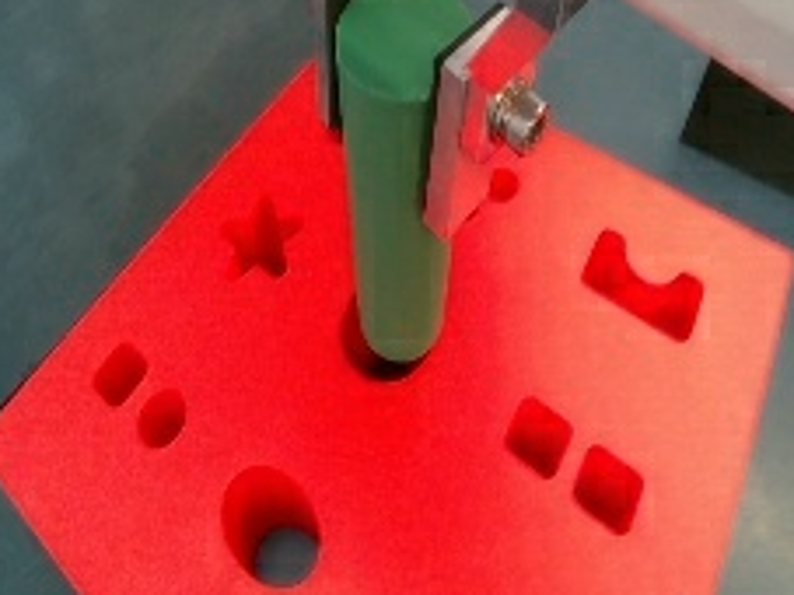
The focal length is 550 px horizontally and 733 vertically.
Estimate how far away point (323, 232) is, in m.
0.239
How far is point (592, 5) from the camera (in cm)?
38.5
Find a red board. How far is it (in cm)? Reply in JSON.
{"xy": [543, 509], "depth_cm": 17.7}
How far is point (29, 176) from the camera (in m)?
0.269
